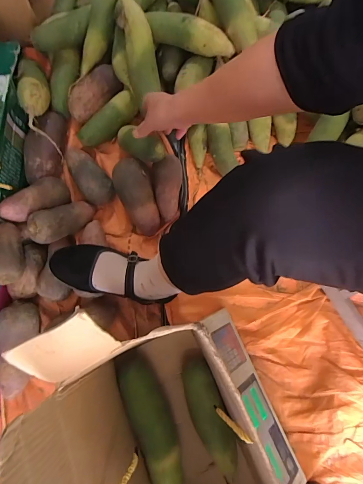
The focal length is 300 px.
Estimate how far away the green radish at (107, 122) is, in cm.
67.8
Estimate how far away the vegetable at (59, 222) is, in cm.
61.1
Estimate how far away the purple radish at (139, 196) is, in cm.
63.7
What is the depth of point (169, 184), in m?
0.616
